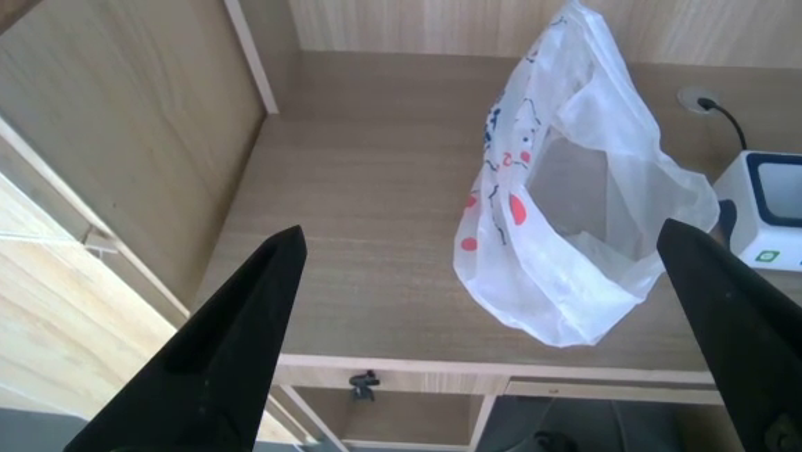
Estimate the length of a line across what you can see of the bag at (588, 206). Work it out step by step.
Real span: about 23.3 cm
Endpoints: (489, 112), (660, 274)
Apparent span = sqrt((660 - 489)^2 + (274 - 112)^2) = 236 px
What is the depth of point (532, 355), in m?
0.419
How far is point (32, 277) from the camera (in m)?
0.411
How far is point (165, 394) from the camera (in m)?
0.076
